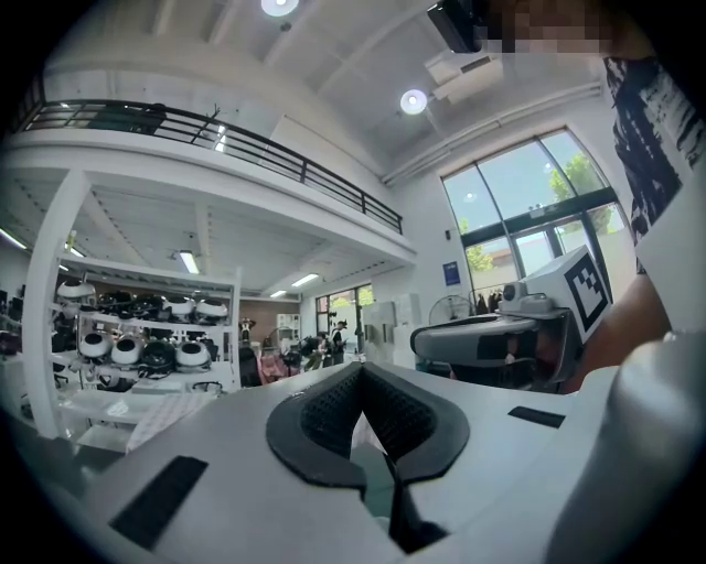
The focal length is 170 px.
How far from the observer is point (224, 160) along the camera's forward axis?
48.45 inches

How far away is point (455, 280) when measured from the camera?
123.83 inches

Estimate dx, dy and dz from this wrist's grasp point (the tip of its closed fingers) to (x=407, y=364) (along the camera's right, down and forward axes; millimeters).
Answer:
(1008, 1639, 3022)

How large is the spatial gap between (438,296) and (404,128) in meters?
4.26

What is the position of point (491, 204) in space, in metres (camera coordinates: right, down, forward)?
(2.879, -1.668, 2.846)

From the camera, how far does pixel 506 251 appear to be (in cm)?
263.9

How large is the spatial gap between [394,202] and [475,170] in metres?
2.30

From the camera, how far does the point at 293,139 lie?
2462 mm

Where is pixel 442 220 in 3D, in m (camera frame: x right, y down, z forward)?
(1.940, -1.386, 3.452)

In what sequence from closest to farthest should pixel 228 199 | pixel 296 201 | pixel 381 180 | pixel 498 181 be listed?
pixel 228 199, pixel 296 201, pixel 498 181, pixel 381 180

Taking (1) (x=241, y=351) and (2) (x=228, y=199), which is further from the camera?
(1) (x=241, y=351)

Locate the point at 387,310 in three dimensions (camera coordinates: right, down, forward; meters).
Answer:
(0.688, 0.661, 3.763)

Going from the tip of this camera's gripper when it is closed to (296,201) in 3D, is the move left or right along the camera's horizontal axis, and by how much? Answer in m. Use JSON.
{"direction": "left", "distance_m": 0.772}

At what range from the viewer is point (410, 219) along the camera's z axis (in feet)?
13.24

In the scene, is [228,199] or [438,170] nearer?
[228,199]

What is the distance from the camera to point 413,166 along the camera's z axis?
3.64 meters

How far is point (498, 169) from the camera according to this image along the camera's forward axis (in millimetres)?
2695

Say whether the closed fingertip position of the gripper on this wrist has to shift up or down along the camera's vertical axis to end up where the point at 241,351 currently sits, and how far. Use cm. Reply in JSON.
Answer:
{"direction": "down", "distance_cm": 94.8}

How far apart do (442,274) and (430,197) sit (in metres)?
1.98

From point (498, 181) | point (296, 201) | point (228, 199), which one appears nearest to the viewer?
point (228, 199)

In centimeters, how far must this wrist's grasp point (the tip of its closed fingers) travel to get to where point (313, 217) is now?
220.5

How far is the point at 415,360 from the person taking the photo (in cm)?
302.9

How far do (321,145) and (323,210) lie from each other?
6.751 feet

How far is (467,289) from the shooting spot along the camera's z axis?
9.684 feet

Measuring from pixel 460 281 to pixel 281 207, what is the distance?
3.34 meters

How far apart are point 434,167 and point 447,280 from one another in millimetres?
2897
